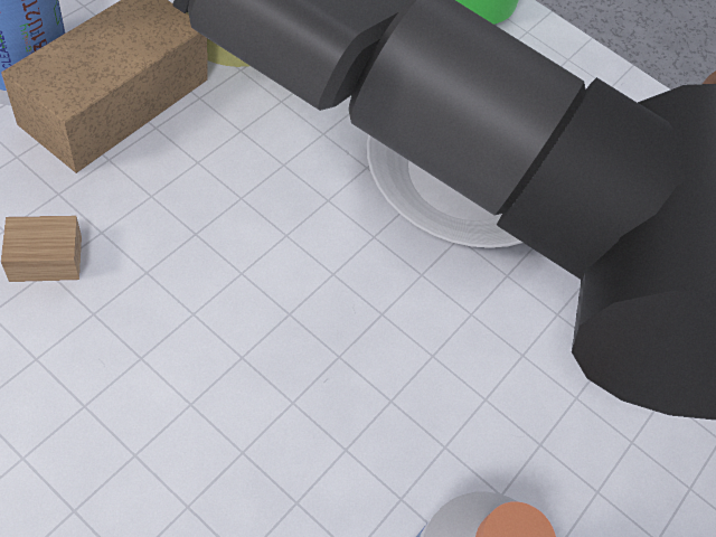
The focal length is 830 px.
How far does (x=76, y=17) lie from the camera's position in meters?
0.627

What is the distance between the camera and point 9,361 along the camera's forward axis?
0.479 metres

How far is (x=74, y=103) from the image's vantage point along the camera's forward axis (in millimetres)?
519

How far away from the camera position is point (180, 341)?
1.645ft

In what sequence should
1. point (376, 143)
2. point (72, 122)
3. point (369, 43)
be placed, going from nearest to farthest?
point (369, 43), point (72, 122), point (376, 143)

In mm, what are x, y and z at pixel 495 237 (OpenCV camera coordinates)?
(92, -21, 556)

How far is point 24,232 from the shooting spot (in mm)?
498

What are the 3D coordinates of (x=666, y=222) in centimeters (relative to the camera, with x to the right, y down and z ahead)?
(10.2, -1.5, 27.4)

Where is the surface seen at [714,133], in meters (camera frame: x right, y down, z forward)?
(0.124, -0.047, 0.289)

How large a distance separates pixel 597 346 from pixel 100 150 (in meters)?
0.386

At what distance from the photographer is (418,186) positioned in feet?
1.920

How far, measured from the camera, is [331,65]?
0.899ft

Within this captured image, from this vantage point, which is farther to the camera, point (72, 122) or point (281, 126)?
point (281, 126)

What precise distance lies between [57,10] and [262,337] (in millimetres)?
256

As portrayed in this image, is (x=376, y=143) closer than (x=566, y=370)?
No

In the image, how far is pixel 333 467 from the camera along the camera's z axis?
475 mm

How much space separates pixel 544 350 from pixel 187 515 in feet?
0.797

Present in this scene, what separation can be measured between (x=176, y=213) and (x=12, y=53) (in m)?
0.146

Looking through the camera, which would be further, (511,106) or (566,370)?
(566,370)

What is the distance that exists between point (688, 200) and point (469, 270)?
0.288m

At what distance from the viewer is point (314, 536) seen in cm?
45.3

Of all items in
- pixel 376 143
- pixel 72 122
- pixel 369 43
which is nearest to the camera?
pixel 369 43

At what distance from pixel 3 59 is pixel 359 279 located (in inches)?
10.69
